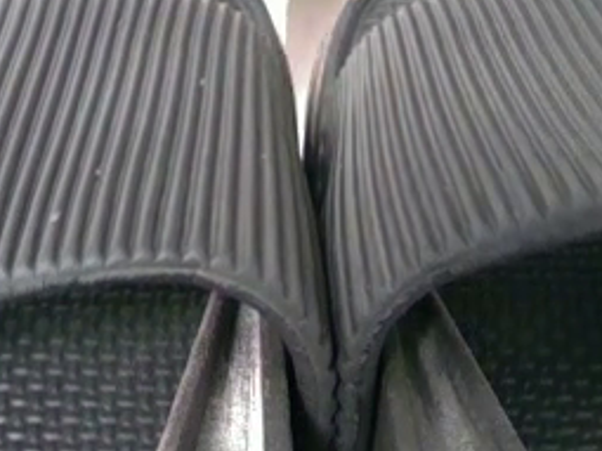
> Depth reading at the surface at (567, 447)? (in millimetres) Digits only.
109
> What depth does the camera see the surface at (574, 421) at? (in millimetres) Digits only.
111
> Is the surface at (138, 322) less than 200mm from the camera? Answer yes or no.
yes
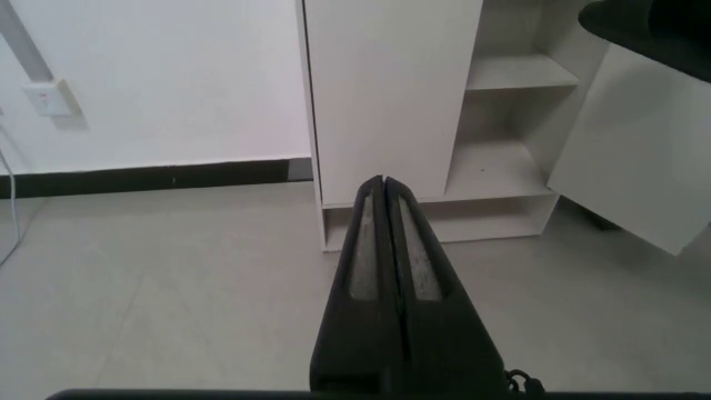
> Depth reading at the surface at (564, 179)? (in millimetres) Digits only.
740
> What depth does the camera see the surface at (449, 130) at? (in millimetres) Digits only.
656
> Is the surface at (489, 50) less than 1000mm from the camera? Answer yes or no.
yes
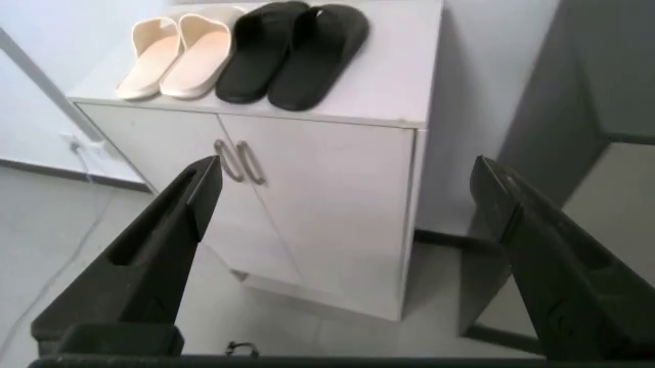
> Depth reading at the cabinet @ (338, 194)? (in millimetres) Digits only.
554
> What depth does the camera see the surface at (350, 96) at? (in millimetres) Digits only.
439
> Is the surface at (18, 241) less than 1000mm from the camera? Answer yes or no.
no
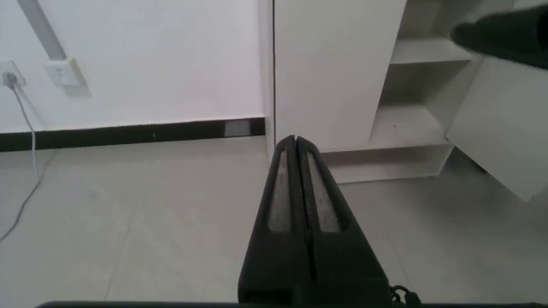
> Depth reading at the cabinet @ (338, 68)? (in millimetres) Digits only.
626
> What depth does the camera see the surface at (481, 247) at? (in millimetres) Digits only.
728
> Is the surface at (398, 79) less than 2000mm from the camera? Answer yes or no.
yes
